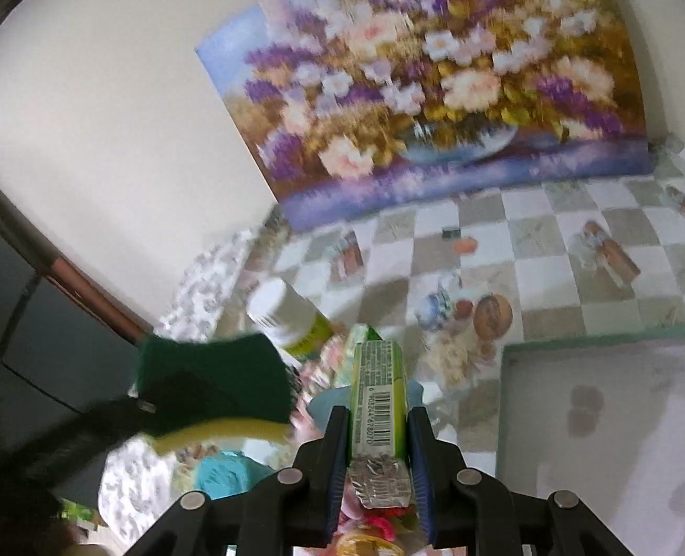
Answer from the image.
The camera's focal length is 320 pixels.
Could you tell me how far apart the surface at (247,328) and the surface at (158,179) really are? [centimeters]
Approximately 52.0cm
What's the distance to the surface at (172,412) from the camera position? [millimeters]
Approximately 139mm
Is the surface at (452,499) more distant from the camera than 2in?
Yes
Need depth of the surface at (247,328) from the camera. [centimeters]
Approximately 47.1cm
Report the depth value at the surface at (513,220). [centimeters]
Approximately 35.2cm
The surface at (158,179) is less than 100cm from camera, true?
Yes
